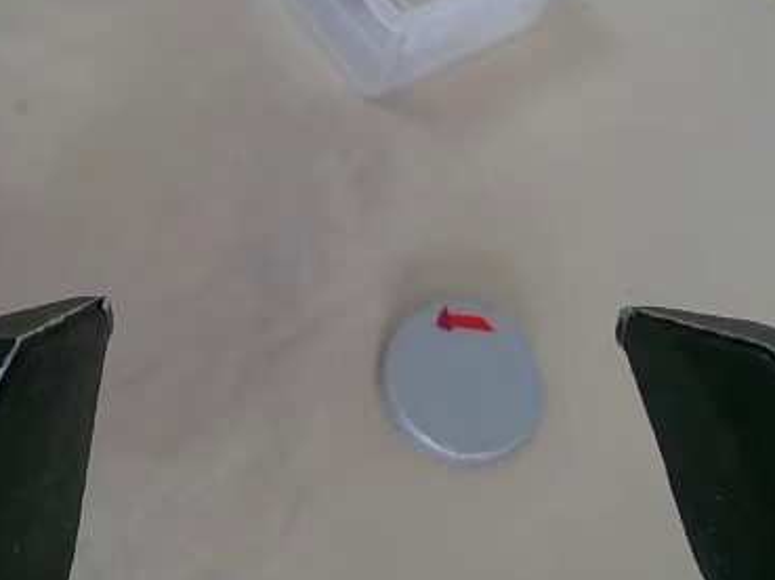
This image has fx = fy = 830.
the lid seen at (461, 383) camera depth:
25.1 cm
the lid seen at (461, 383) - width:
5.0 cm
